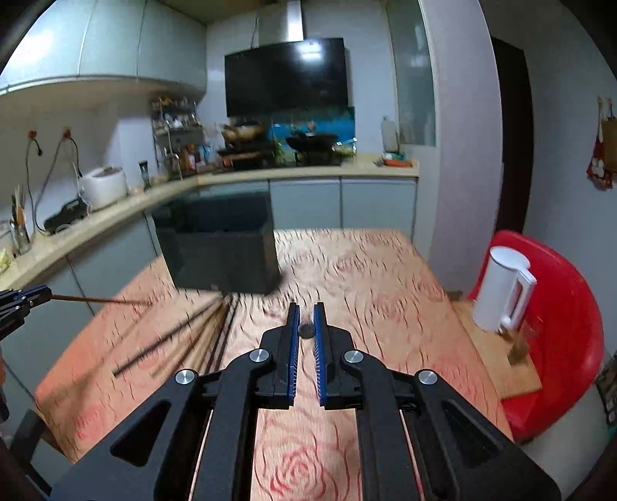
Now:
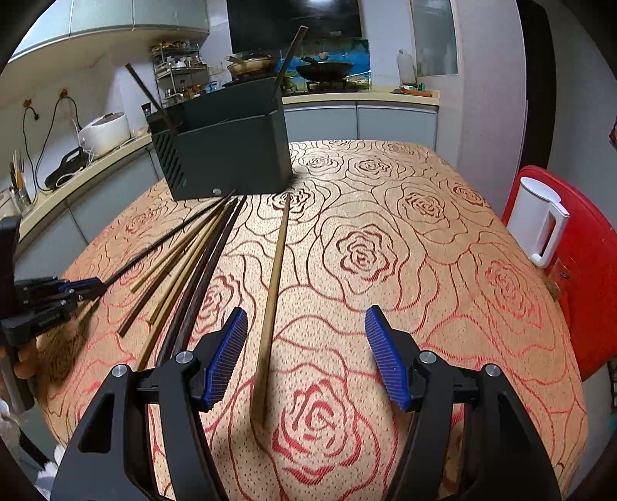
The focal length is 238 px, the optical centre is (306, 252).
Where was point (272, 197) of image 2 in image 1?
[261, 298]
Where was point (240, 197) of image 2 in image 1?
[234, 295]
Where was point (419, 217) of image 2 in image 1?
[382, 322]
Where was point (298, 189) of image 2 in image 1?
[284, 292]
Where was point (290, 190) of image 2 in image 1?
[277, 292]
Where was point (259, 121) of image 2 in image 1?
[251, 239]
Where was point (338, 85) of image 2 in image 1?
[324, 156]
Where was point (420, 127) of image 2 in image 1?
[400, 198]
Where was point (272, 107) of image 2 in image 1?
[263, 222]
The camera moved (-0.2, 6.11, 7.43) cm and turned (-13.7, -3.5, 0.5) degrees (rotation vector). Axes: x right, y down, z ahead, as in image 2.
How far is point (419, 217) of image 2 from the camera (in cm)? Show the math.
Match in image 1: (382, 322)
Lens distortion: too large to triangulate
Depth by eye ≈ 24.9 cm
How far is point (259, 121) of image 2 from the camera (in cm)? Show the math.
Match in image 1: (251, 239)
Lens distortion: too large to triangulate
Depth by eye ≈ 25.9 cm
